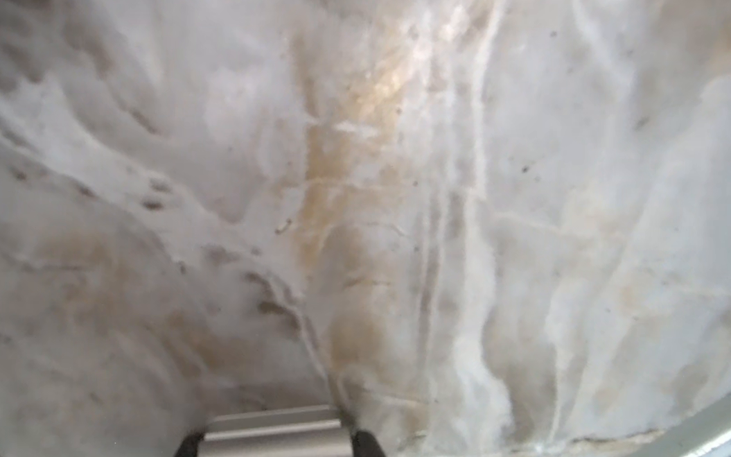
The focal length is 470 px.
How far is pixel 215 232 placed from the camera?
0.232ft

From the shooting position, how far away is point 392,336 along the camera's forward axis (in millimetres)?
92

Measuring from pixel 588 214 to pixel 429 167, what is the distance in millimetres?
31

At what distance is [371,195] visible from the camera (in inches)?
2.96

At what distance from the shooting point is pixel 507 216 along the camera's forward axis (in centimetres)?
8.5

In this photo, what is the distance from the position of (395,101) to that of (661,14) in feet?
0.127

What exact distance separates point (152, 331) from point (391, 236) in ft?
0.143

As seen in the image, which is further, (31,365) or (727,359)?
(727,359)

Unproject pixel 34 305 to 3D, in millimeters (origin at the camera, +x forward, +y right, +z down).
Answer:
(68, -54, 12)

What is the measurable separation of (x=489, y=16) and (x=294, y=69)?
0.090ft

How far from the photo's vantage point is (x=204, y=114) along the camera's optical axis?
0.061 m

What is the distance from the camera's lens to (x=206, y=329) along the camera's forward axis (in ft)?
0.261

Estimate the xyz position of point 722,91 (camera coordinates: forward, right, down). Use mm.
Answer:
(83, 54, -20)

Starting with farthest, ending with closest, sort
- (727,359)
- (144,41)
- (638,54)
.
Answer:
(727,359), (638,54), (144,41)

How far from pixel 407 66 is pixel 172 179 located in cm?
3.7

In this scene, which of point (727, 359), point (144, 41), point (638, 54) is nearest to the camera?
point (144, 41)

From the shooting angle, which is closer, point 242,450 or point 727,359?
point 242,450

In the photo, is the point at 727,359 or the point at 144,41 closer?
the point at 144,41

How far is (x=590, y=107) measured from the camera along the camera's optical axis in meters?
0.078

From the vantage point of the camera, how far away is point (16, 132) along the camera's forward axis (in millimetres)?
55

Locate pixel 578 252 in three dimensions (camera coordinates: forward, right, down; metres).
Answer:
(0.093, 0.037, 0.004)

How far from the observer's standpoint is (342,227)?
0.077 m

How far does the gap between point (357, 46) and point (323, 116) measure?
0.010 metres
